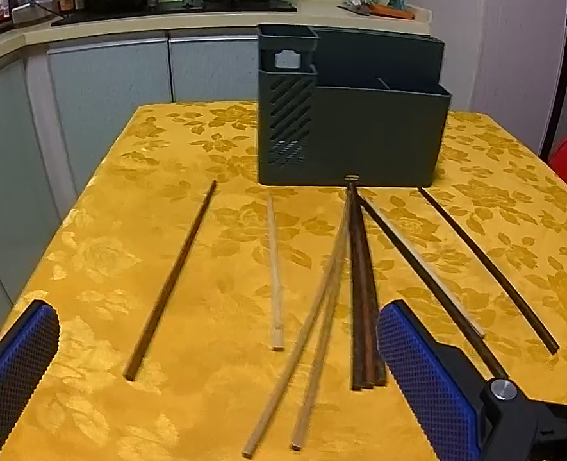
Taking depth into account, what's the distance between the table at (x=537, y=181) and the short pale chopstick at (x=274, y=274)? around 17 inches
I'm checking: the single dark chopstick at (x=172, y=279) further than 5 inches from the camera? yes
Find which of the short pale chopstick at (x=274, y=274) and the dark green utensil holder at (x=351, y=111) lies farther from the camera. the dark green utensil holder
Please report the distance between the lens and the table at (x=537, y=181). around 19 inches
